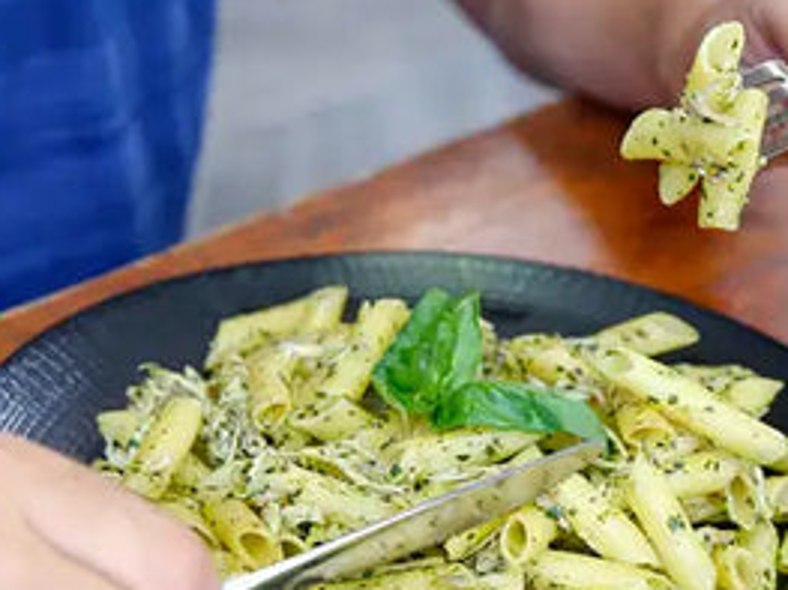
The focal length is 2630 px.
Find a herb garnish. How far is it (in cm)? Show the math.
Pixel: (459, 384)
Endpoints: (394, 339), (600, 438)
Size in pixels = √((600 − 394)² + (438 − 339)²) = 229 px
True size ≈ 6.4 cm
Depth = focal length × true size ÷ size in pixels = 2630 × 6.4 ÷ 229 = 73.5 cm
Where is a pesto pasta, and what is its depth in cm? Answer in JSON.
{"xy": [519, 570], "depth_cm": 71.4}
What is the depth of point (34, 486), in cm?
59.4
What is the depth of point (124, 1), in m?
0.96
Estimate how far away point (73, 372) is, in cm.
77.0
